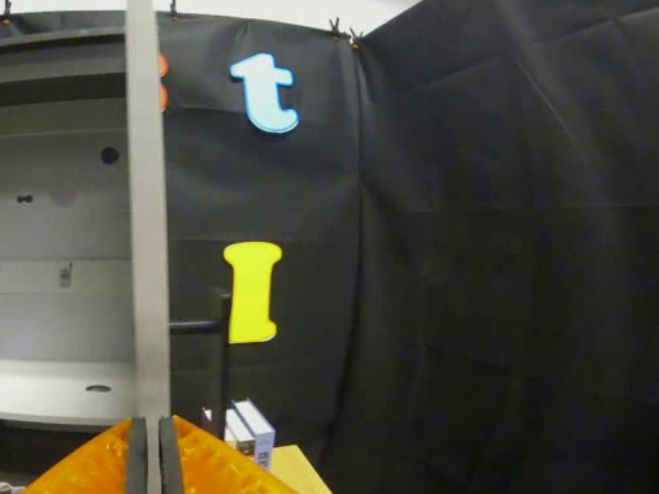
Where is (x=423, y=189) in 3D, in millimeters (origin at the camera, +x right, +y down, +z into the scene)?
(228, -147, 985)

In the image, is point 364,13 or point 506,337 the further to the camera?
point 364,13

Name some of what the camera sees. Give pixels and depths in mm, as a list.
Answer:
- shoe cabinet door (143, 143): 124 mm

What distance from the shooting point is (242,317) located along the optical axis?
3.138 ft

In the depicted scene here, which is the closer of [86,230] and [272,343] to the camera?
[86,230]

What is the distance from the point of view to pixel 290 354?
101.3 cm

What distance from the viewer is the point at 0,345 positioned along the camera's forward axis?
561 millimetres

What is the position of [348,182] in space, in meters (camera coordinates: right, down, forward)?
(0.056, -0.182, 1.082)

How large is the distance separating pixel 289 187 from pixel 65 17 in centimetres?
71.1

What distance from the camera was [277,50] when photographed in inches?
39.24

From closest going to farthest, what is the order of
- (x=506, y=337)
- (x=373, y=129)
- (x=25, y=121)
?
1. (x=25, y=121)
2. (x=506, y=337)
3. (x=373, y=129)

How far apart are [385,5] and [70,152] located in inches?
44.78

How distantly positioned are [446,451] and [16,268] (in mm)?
1001

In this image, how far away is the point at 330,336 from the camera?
1.060m

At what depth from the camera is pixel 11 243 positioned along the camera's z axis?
57.0 cm

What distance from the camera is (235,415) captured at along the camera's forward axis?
59.8cm

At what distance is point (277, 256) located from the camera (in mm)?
990

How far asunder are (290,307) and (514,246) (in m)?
0.539
